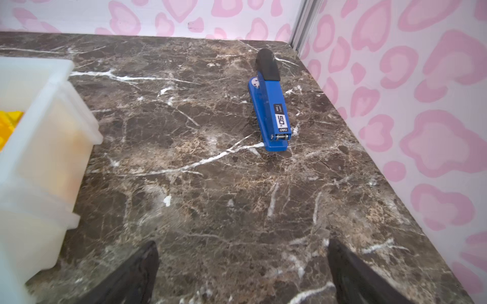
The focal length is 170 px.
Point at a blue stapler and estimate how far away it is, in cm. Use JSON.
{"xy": [264, 84], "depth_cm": 24.5}
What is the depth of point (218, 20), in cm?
40.0
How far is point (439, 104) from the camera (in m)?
0.232
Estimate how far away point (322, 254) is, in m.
0.179
